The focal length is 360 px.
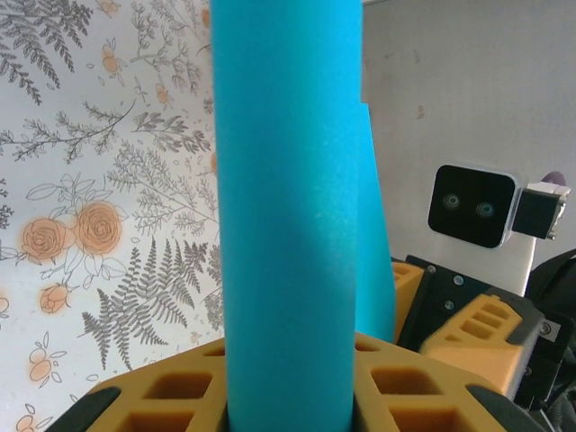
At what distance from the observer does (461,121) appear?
2.125ft

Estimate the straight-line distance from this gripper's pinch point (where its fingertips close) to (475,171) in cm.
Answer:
14.6

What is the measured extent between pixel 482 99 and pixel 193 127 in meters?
0.532

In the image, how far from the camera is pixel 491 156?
63.5cm

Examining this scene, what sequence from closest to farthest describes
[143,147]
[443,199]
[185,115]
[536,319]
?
[536,319], [443,199], [143,147], [185,115]

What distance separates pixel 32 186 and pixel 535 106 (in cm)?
71.6

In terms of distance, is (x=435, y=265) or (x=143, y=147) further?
(x=143, y=147)

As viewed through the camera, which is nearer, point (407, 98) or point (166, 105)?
point (166, 105)

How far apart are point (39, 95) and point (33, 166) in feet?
0.150

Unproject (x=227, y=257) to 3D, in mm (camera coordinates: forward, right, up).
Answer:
(56, -9, -7)

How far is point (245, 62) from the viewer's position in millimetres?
48

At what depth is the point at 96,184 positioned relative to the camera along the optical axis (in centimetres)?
26.2

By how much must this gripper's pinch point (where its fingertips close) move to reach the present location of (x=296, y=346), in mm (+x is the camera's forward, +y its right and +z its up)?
(-40, 0, 15)

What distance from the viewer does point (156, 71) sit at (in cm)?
32.2

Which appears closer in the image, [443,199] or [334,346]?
[334,346]

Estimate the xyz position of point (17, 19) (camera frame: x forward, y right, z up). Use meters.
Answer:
(0.215, -0.163, 0.120)

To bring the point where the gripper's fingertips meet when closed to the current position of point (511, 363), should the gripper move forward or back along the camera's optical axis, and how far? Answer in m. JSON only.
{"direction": "forward", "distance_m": 0.030}

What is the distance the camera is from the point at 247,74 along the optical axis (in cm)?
4.8

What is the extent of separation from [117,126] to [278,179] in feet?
0.900

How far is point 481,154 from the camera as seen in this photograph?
641 mm

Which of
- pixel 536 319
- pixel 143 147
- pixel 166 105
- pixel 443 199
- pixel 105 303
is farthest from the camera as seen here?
pixel 166 105

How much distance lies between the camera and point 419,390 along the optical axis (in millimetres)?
70

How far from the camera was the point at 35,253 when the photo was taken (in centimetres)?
22.1

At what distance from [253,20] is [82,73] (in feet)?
0.861

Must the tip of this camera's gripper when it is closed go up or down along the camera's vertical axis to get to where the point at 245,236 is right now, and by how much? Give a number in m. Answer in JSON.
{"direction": "up", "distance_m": 0.032}

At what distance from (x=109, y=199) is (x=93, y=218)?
0.068ft

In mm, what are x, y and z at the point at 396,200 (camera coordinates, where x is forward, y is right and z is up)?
(715, 226, 32)
